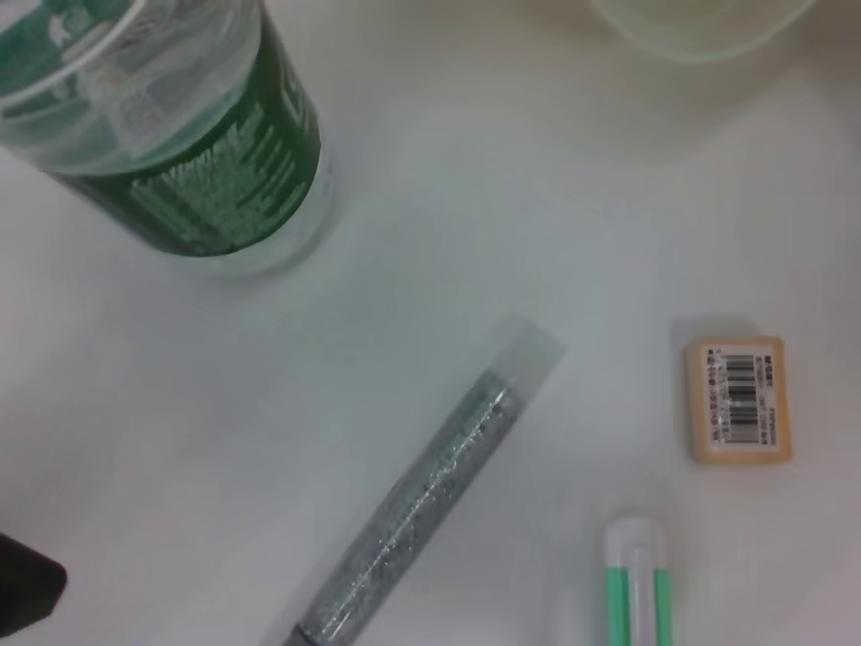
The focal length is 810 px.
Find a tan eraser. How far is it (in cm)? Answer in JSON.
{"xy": [736, 376], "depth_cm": 20.5}
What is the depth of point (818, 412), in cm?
21.4
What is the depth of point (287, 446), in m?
0.221
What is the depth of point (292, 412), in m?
0.223
